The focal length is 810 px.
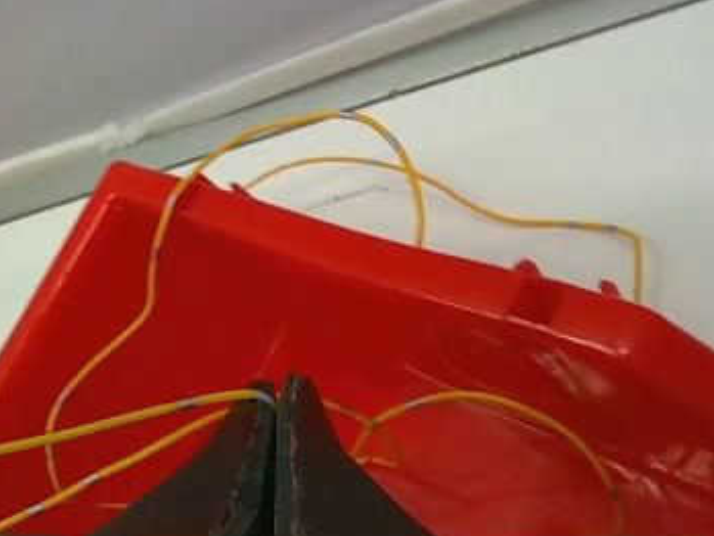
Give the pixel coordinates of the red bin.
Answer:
(512, 369)

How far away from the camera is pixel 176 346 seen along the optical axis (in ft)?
0.744

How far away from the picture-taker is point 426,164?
0.855 ft

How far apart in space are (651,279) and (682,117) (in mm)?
48

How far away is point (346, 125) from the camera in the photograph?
28.7 cm

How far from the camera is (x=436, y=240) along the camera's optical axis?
0.245 m

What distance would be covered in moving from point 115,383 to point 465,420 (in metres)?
0.095

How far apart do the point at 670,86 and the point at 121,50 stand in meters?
0.219

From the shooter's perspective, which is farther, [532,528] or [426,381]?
[426,381]

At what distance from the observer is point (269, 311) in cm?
23.7

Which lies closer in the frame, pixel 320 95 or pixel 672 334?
pixel 672 334

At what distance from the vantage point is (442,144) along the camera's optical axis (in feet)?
0.856

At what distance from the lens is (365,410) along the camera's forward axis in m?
0.228

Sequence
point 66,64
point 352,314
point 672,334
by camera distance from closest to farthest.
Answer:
1. point 672,334
2. point 352,314
3. point 66,64

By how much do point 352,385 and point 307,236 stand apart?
8.1cm

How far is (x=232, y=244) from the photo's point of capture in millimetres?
184

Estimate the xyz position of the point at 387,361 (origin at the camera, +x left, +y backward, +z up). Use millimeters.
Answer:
(-8, -217, -25)

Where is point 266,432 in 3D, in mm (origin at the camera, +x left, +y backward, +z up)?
(13, -112, -23)
